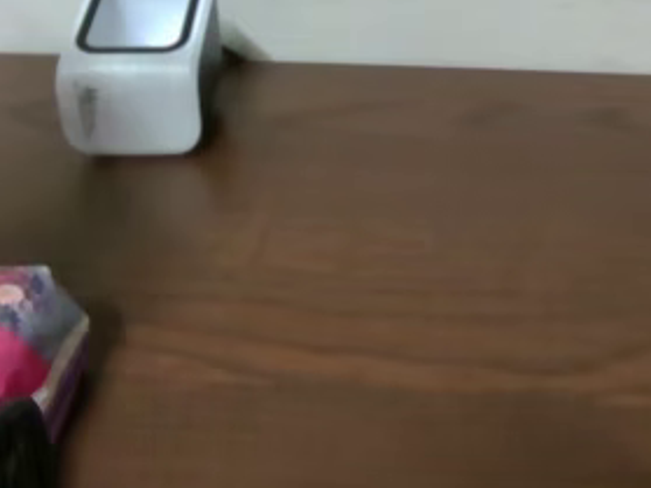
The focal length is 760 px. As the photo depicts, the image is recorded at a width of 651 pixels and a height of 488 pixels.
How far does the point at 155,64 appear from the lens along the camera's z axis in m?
0.467

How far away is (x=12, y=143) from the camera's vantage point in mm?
525

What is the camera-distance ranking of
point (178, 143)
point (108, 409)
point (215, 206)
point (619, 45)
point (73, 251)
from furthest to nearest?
point (619, 45) → point (178, 143) → point (215, 206) → point (73, 251) → point (108, 409)

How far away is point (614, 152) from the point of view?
0.464 metres

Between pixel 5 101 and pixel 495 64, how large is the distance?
370 millimetres

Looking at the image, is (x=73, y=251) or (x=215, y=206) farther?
(x=215, y=206)

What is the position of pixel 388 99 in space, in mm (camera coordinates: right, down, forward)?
(47, -106, 547)

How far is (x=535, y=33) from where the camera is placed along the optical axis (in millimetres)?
561

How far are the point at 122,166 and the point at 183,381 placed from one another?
19.9 cm

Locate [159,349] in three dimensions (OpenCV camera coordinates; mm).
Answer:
(-72, 46, 353)

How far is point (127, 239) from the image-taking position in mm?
426

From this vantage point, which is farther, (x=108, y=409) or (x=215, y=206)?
(x=215, y=206)

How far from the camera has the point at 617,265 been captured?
1.228 feet

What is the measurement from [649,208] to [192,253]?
25.4cm

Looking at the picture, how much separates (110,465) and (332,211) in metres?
0.185

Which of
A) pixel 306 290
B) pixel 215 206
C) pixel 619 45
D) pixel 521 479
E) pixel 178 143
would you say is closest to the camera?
pixel 521 479

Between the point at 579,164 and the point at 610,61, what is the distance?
15.5 cm

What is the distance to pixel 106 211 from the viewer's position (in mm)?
450

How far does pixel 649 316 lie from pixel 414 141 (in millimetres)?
206

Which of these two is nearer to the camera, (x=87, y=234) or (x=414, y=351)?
(x=414, y=351)

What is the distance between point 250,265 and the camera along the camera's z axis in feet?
1.306

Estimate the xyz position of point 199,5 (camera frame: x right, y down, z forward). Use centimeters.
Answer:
(-8.1, -15.6, 49.9)

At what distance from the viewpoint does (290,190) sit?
1.495 ft
